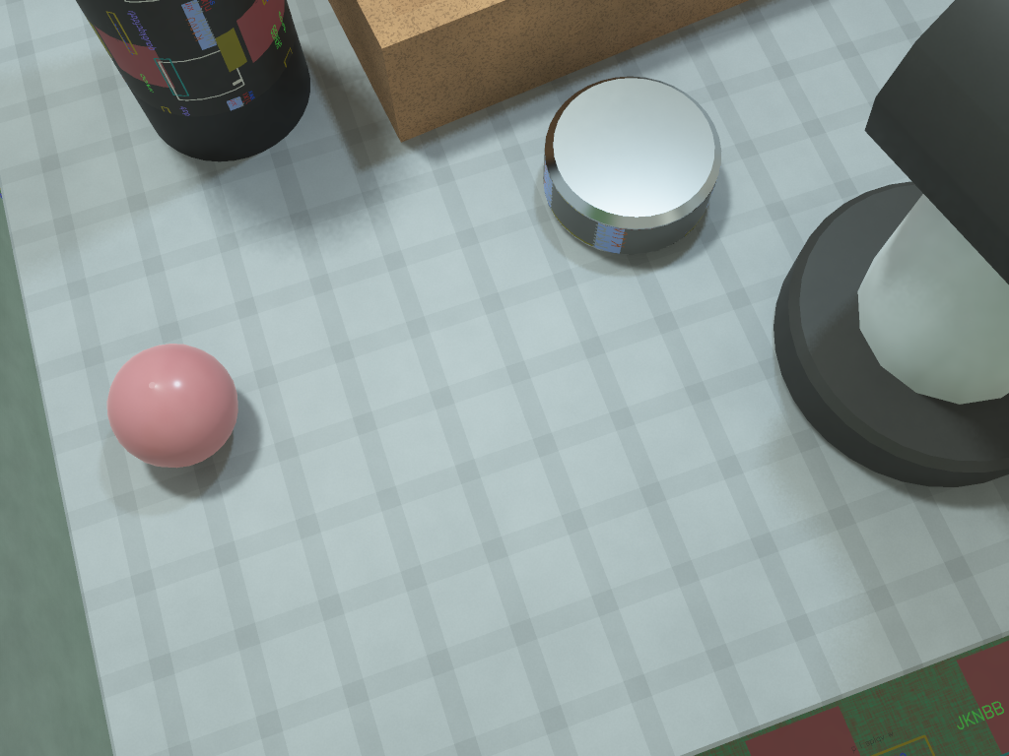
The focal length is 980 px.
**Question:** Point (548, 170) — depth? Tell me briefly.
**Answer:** 46.7 cm from the camera.

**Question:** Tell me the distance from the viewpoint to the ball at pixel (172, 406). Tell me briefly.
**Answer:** Its depth is about 40.7 cm.

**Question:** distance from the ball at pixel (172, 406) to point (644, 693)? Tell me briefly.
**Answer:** Estimated: 23.3 cm.

